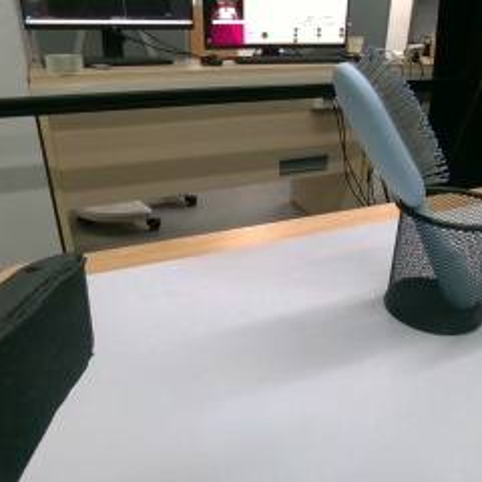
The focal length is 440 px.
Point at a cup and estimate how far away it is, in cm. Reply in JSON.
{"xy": [448, 246], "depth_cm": 31.8}
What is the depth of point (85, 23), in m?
1.559
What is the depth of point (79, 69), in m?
1.280
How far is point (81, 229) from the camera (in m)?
2.030
